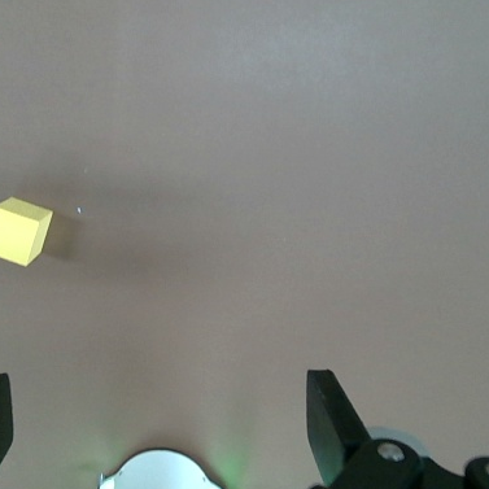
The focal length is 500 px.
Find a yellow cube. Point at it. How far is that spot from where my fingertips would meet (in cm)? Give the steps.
Where the fingertips would meet: pixel (159, 380), depth: about 16.4 cm
Yellow cube: pixel (17, 228), depth: about 62.6 cm
Forward = object depth - fingertip depth = 62.6 - 16.4 = 46.2 cm
Right of the fingertips: about -20.8 cm
Down from the fingertips: about -2.1 cm
Distance = sqrt(forward^2 + right^2 + down^2) = sqrt(46.2^2 + (-20.8)^2 + (-2.1)^2) = 50.7 cm
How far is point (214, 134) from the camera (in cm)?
65.5
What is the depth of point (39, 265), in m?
0.700
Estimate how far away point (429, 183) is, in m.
0.658
